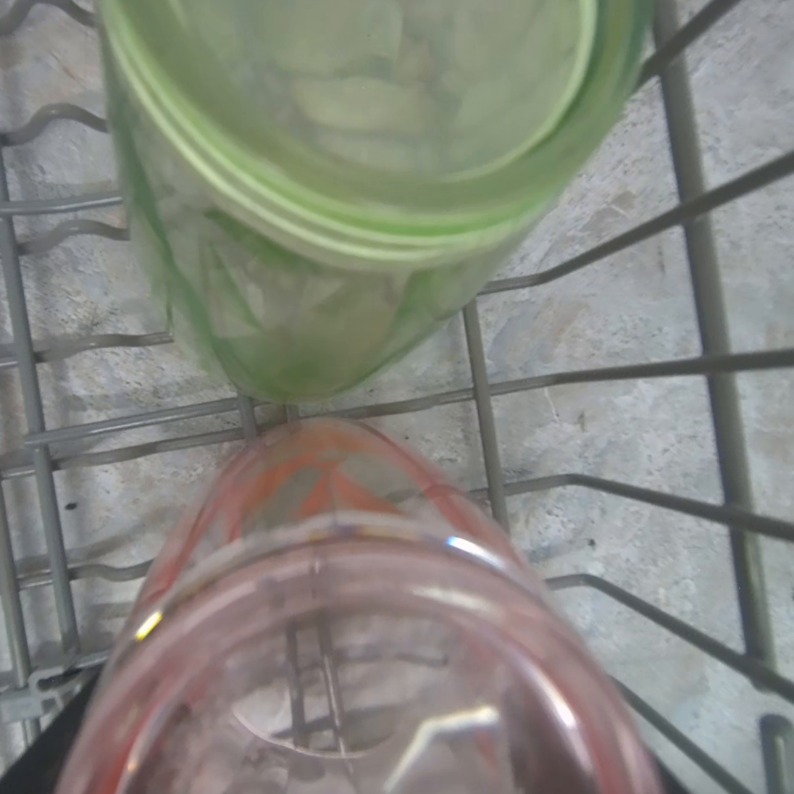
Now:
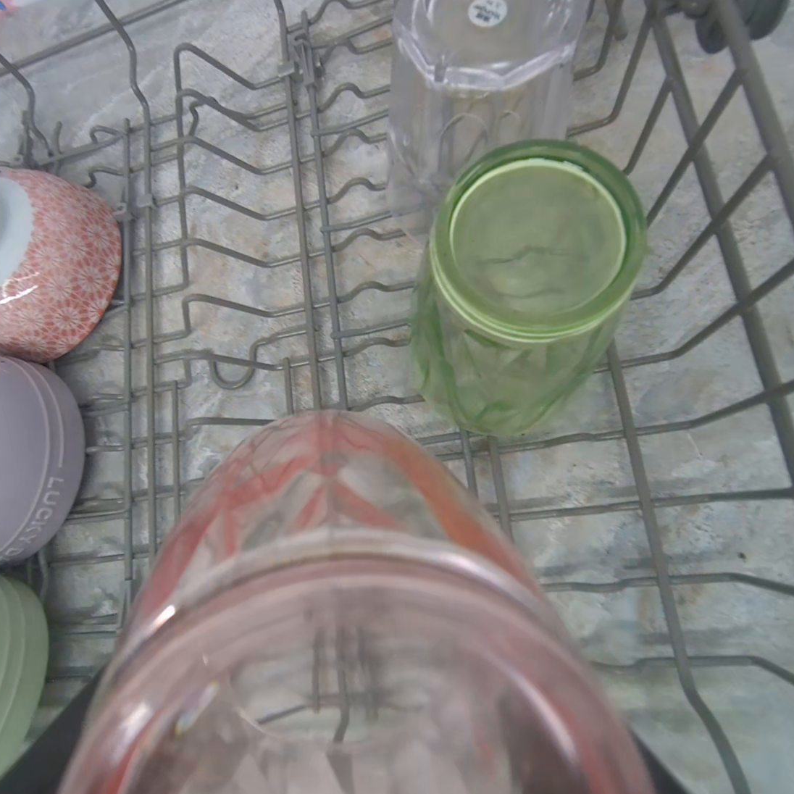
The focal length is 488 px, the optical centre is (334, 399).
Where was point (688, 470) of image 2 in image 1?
[542, 438]
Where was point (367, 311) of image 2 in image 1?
[71, 168]
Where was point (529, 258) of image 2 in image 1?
[379, 9]
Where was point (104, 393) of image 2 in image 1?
out of view
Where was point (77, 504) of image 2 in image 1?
out of view
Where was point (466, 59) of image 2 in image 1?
out of view
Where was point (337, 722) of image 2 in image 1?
moved
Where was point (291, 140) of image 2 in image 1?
out of view
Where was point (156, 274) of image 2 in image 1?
out of view
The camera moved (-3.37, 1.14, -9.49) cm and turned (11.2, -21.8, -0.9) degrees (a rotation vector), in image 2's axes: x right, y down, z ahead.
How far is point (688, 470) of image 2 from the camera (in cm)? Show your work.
Match in image 1: (542, 438)
Lens distortion: small
Without the rotation = (542, 438) rotated by (-11.2, 21.8, 0.9) degrees = (837, 572)
Shift in x = 837 - 688 = 149 px
Pixels from centre = 837 - 334 = 503 px
Depth = (focal length * move right - pixels from centre * move ahead) / shift = (488 * (-3.37) - 503 * (-9.49)) / 149 = (-1644.56 - (-4773.47)) / 149 = 3128.91 / 149 = 21.0 cm
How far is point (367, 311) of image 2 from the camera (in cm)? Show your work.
Match in image 1: (71, 168)
Lens distortion: small, but non-square pixels can throw off triangulation
Estimated depth: about 26.3 cm
